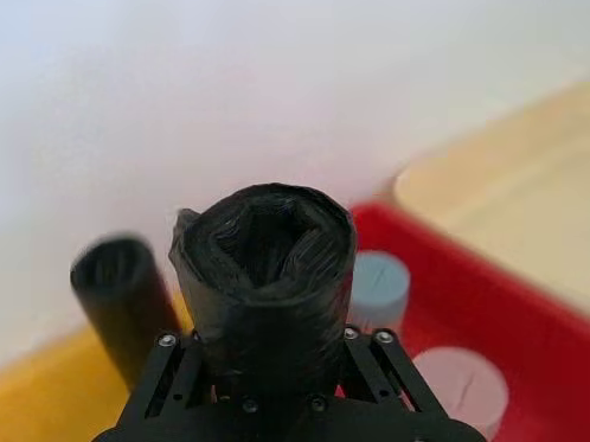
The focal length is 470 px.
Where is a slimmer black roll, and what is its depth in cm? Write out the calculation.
Location: (117, 282)
Edges: (92, 325), (164, 289)
Apparent size = sqrt((164 - 92)^2 + (325 - 289)^2) = 80 px
Physical size: about 3.9 cm
Distance from the camera = focal length * physical size / apparent size = 470 * 3.9 / 80 = 22.9 cm
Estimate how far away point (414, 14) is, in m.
0.373
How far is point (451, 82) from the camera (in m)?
0.435
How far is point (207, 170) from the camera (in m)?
0.317
